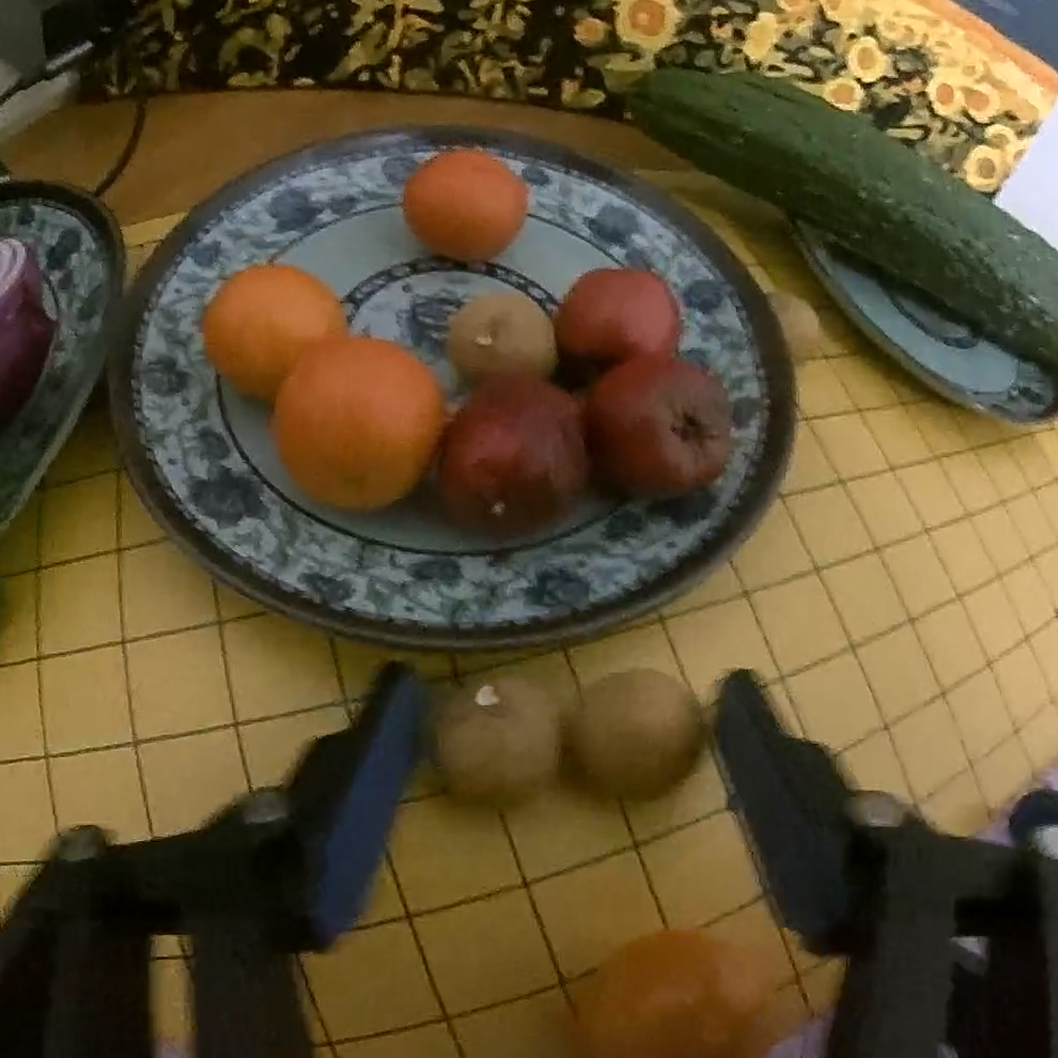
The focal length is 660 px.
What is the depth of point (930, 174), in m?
0.20
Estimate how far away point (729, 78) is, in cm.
20.9
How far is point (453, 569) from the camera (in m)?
0.13
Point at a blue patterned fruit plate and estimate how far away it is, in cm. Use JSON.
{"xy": [71, 233], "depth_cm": 15.2}
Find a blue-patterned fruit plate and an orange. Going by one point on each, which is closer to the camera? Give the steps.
Blue-patterned fruit plate: at (974, 372), depth: about 21.9 cm
Orange: at (356, 421), depth: about 11.4 cm
Comparison: 11.4 < 21.9
Answer: orange
